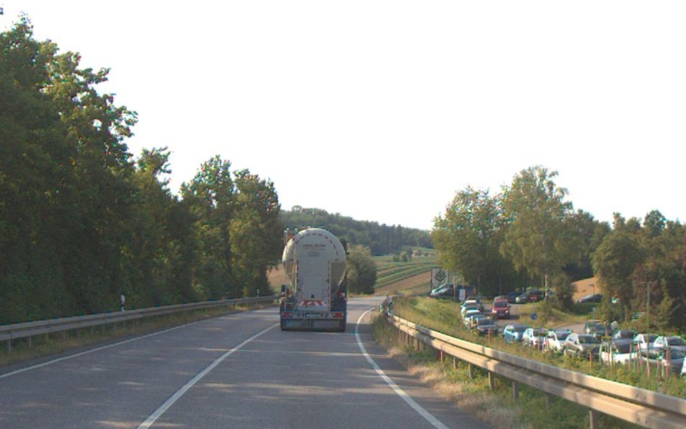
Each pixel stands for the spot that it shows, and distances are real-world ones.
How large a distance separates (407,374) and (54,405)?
30.1ft

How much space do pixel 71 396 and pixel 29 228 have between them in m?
22.9

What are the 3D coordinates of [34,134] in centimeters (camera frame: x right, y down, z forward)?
(-1017, -251, 4068)

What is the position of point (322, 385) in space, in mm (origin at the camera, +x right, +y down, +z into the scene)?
(-355, 2758, 20911)

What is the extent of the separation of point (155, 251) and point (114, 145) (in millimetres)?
13741

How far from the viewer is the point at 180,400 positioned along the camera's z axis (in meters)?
18.0

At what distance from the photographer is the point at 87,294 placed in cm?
4954

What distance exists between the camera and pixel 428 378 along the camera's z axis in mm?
22451

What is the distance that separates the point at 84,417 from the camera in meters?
15.0

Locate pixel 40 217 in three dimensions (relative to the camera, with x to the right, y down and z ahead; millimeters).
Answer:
(-11150, 98, 45219)

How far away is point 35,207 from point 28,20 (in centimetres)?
854

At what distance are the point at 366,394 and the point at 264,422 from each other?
196 inches

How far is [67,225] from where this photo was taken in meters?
43.9

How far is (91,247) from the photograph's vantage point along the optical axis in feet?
161

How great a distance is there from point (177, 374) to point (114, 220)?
2739 centimetres

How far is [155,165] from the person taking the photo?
65.2m

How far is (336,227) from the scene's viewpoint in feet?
155

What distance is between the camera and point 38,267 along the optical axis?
43511mm
